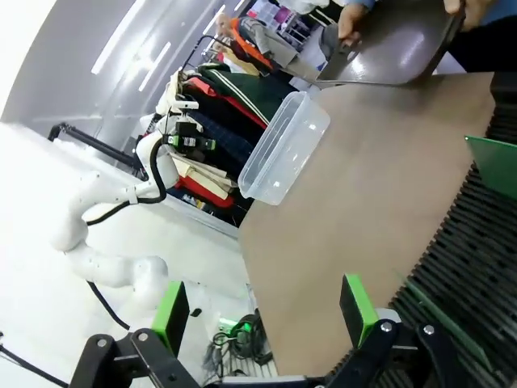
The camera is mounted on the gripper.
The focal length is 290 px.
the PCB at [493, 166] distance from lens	21.1 cm
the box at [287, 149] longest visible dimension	29.7 cm
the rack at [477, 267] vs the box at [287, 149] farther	The box
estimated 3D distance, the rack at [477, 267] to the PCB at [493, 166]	10.0 cm
